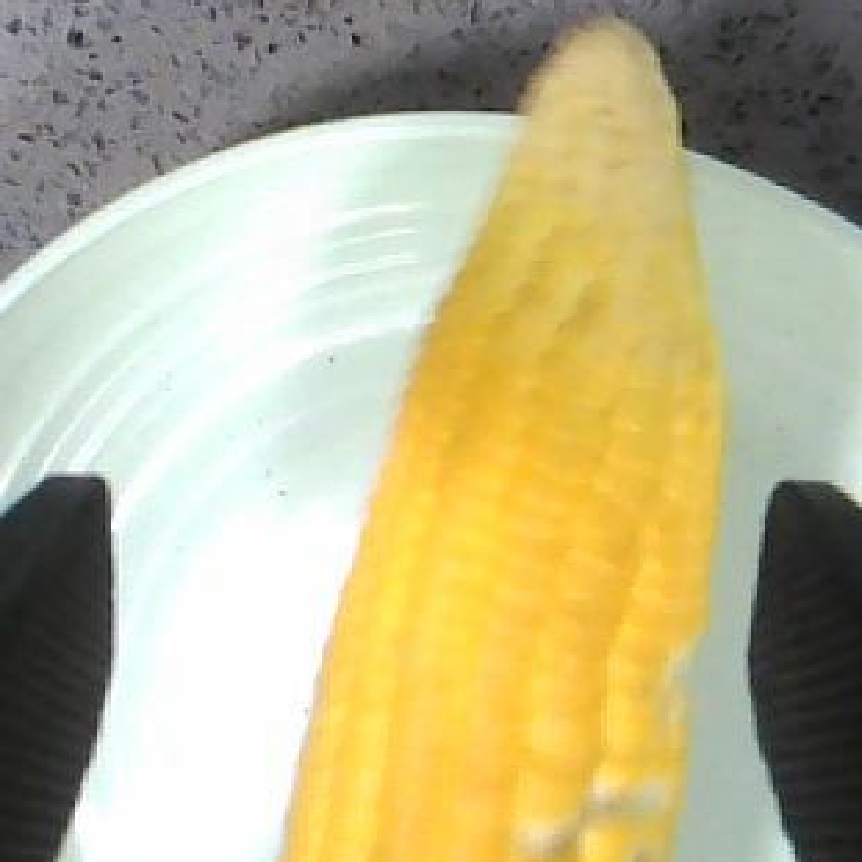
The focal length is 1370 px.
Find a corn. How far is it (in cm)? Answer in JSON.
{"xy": [489, 780], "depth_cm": 12.5}
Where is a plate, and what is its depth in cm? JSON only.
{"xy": [206, 347], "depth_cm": 20.2}
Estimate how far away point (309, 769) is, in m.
0.14
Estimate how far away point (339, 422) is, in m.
0.20
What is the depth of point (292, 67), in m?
0.21
